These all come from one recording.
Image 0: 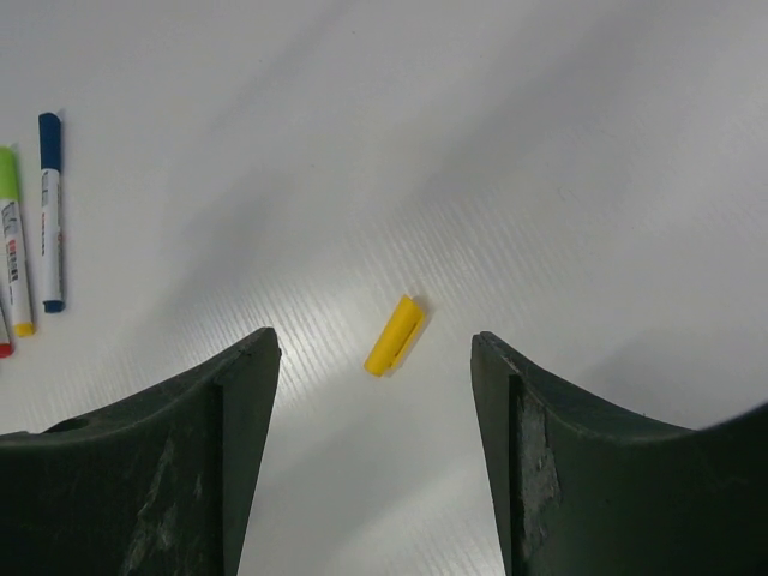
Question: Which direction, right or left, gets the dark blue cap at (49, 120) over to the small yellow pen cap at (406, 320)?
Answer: right

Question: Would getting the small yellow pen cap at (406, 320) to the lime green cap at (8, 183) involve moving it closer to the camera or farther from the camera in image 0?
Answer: farther

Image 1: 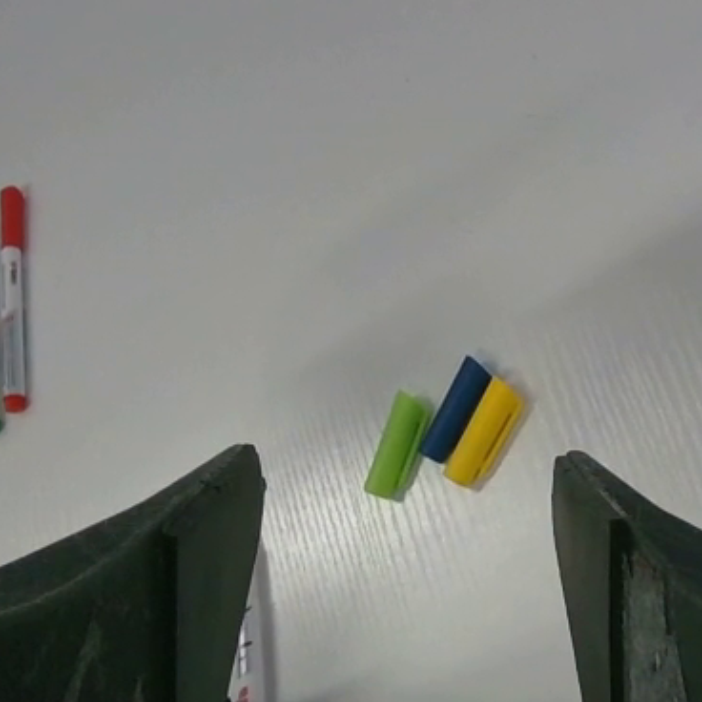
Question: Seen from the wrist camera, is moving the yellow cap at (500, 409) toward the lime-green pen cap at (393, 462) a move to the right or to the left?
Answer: left

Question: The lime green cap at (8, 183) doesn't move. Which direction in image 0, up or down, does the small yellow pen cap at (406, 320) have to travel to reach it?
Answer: up

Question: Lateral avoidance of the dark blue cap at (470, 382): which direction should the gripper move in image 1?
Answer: left

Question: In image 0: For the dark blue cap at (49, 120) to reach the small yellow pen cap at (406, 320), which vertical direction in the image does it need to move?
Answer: down

